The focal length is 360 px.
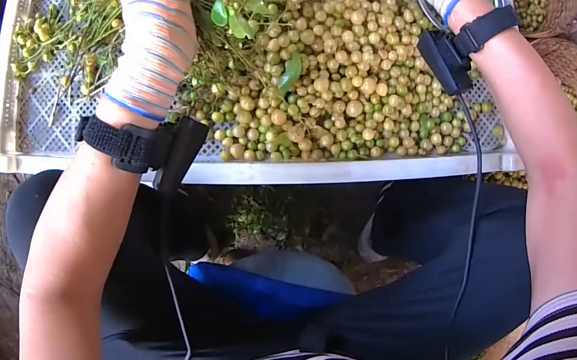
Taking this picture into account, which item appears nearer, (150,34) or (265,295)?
(150,34)

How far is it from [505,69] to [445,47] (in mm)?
66

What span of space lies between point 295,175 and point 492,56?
261 mm

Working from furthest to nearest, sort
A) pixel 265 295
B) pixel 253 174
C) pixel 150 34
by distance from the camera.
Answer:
pixel 265 295
pixel 253 174
pixel 150 34

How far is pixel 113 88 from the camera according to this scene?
9.26 inches

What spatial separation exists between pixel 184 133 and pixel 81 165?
0.307ft

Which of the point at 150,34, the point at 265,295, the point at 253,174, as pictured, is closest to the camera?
the point at 150,34

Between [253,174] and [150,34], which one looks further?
[253,174]

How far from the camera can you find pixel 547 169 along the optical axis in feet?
0.824

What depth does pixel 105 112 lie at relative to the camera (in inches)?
9.39

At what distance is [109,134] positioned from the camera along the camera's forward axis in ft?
0.772

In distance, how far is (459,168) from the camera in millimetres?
447

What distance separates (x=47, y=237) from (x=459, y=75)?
390 mm

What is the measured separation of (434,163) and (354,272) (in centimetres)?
42.4

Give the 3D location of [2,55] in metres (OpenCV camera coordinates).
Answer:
(-0.439, -0.167, 0.400)

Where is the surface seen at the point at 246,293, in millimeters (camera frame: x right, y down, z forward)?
(-63, 183, 552)

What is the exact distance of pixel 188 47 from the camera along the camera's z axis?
260 mm

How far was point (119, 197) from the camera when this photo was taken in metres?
0.258

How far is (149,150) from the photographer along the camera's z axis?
259mm

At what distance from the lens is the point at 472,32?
274mm

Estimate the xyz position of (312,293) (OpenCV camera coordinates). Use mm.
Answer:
(41, 184, 561)

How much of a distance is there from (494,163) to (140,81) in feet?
1.506
